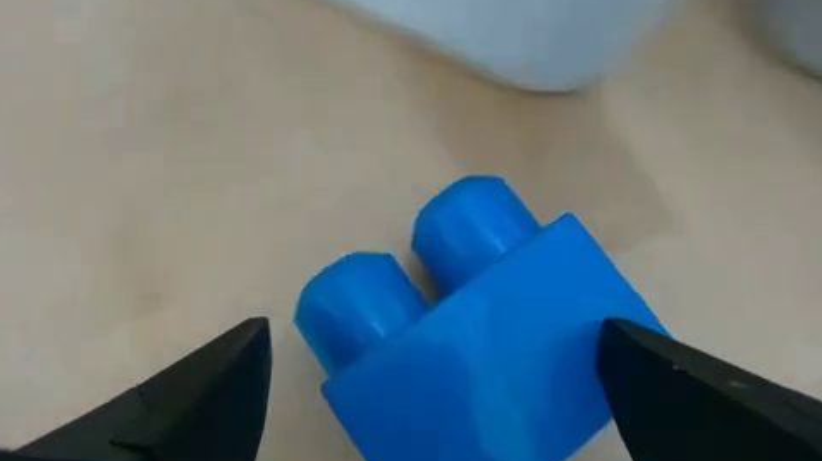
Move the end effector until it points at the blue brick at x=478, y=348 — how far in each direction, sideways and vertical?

Right by 0.3 inches and down by 0.0 inches.

